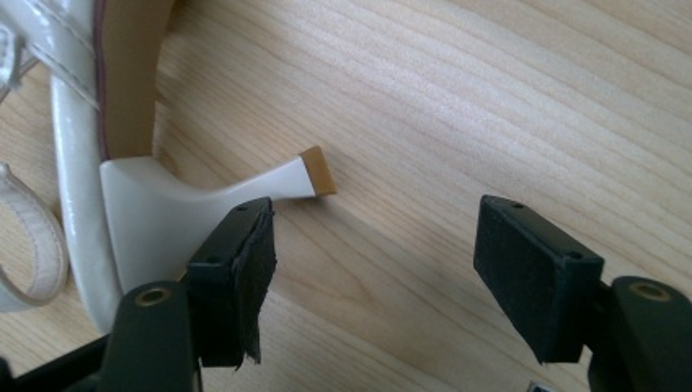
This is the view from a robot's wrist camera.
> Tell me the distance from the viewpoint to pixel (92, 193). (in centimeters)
about 7.5 cm
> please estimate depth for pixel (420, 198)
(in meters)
about 0.123 m
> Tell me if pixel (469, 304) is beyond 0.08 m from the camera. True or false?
true
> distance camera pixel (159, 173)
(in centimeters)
about 9.7 cm
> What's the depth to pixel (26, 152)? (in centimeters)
about 12.7 cm
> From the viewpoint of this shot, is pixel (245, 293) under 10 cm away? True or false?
true
